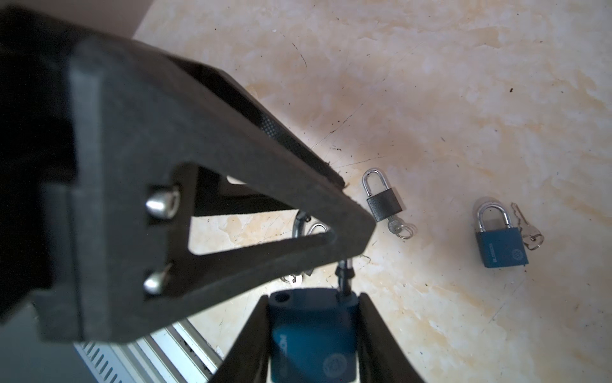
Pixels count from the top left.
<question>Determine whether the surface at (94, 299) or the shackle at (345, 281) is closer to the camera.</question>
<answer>Looks like the surface at (94, 299).</answer>
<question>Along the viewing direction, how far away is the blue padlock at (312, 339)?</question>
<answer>The depth is 0.079 m.</answer>
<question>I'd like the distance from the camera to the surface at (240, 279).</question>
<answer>Depth: 0.064 m.</answer>
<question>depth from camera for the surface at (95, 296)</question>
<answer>It's roughly 0.047 m from the lens.</answer>
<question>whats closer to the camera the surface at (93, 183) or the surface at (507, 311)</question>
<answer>Going with the surface at (93, 183).</answer>
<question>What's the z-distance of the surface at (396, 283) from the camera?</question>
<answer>0.243 m, roughly.</answer>
